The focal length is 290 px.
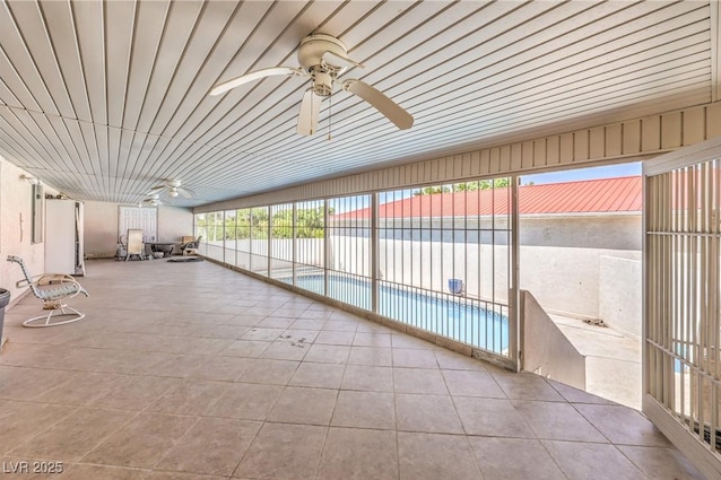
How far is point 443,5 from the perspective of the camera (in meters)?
1.29

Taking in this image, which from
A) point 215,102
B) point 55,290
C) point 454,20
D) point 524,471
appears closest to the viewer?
point 454,20

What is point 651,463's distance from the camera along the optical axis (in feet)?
6.09

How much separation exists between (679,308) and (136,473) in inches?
146

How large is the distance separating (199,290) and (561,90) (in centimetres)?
732

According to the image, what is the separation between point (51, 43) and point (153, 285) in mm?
6958

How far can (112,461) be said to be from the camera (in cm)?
178

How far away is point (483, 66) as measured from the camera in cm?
173

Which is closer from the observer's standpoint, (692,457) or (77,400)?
(692,457)

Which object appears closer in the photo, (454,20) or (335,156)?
(454,20)

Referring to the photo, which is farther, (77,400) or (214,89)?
(77,400)

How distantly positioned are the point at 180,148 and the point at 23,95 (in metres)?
1.52

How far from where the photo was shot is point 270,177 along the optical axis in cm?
564

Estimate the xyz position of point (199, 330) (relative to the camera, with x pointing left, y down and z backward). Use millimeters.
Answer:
(2290, 1288, -4104)

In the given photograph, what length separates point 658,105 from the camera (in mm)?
2167

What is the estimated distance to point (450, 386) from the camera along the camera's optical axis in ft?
9.02

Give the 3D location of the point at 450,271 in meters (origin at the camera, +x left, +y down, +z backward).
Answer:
(-1.81, 0.64, -5.79)

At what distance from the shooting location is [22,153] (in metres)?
4.02

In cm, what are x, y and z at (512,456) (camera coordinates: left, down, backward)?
(-100, 142, -189)

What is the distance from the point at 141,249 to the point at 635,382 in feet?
50.7

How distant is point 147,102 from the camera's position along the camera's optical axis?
235 cm

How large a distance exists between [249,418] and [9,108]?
3341 mm

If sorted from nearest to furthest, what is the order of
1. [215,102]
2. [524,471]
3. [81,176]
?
1. [524,471]
2. [215,102]
3. [81,176]
